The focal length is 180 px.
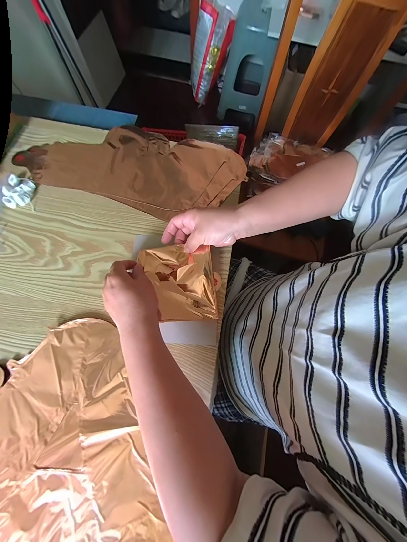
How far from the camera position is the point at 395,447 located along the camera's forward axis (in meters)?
0.124

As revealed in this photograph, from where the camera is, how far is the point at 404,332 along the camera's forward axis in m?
0.150

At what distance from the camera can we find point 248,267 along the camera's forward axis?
1.846 ft

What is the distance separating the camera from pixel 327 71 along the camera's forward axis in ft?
2.045

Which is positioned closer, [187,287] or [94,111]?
[187,287]

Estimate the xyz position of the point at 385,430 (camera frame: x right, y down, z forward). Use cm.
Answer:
(13.2, 11.6, 13.2)

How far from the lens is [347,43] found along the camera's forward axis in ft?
1.819

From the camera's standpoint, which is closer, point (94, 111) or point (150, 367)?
point (150, 367)

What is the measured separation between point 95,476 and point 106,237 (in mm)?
371

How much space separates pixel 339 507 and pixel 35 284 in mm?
474

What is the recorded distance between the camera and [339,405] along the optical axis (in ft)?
0.528

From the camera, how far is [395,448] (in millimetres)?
124

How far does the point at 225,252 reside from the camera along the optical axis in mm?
350

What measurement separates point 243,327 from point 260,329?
0.043 m

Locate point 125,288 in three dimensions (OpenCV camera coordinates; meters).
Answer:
(-0.102, 0.023, 0.236)

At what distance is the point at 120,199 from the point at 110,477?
0.457 metres

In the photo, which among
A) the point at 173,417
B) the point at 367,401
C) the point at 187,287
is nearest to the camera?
the point at 367,401

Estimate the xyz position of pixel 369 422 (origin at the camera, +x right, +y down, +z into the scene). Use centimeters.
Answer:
(12.8, 11.7, 14.1)

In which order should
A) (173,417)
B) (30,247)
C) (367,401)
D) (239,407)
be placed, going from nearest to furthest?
1. (367,401)
2. (173,417)
3. (30,247)
4. (239,407)

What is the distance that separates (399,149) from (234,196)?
241 mm

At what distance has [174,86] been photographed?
1.534 metres

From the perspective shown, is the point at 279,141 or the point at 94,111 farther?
the point at 279,141

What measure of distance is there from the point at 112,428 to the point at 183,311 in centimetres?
20.0
